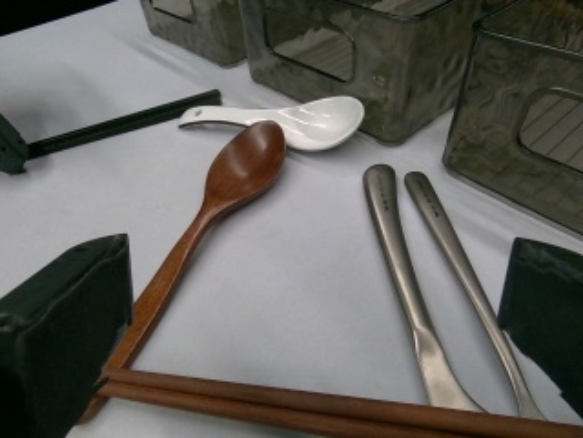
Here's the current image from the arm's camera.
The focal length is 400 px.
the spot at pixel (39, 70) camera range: 15.1in
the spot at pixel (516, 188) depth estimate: 7.8in
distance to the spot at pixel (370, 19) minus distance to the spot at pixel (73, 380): 5.4in
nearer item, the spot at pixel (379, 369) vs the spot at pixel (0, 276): the spot at pixel (379, 369)
